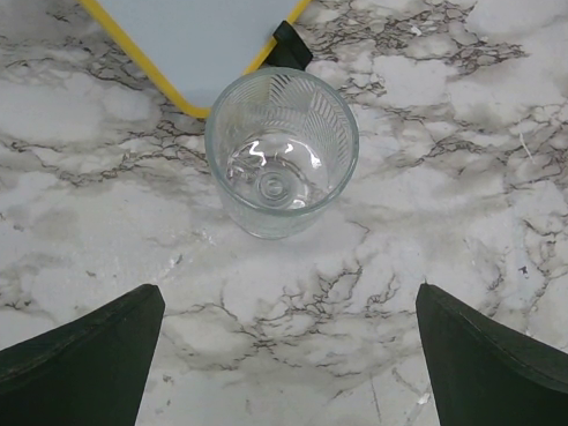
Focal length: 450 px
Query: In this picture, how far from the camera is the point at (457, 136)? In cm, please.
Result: roughly 33.1 cm
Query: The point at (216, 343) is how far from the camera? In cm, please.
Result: roughly 29.0 cm
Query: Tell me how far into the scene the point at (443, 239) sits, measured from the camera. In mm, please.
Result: roughly 315 mm
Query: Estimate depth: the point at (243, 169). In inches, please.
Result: roughly 11.5 in
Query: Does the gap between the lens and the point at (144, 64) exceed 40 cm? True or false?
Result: false
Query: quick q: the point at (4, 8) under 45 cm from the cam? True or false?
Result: true
